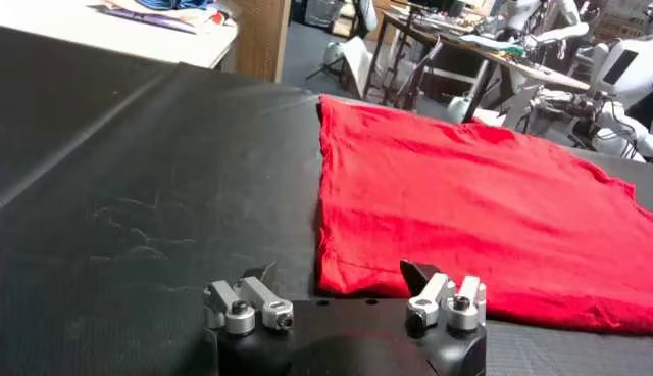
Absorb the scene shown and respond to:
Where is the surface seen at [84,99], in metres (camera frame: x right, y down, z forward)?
(-0.286, -0.105, 0.390)

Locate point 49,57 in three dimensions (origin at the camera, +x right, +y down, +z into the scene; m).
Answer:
(-0.386, -0.182, 0.461)

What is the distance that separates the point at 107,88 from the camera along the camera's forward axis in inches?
16.73

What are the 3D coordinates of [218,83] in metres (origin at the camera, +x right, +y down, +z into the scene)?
(-0.170, -0.165, 0.523)

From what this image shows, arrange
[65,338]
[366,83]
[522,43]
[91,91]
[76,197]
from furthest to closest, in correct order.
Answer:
[366,83] > [522,43] > [91,91] > [76,197] > [65,338]

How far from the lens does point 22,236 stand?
22.1 cm

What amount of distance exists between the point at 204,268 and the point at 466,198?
0.296 m

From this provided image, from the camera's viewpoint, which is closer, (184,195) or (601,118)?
(184,195)

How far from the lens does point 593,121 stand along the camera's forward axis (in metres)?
1.502

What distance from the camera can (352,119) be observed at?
504 millimetres

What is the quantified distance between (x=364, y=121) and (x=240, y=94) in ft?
0.634

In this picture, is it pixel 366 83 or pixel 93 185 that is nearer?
pixel 93 185

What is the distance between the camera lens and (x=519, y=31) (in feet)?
8.217

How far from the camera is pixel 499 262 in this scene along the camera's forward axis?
29.9 cm

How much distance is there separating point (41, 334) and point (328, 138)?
1.104 ft

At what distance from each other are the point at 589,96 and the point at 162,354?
6.520ft

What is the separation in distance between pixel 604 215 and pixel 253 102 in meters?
0.506

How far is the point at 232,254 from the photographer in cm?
25.1

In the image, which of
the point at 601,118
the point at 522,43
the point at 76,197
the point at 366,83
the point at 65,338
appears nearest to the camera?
the point at 65,338

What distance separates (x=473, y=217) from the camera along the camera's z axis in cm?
35.5

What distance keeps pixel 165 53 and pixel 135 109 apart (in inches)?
10.85

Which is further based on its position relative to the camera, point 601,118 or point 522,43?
point 522,43

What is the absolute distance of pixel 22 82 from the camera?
0.388 meters
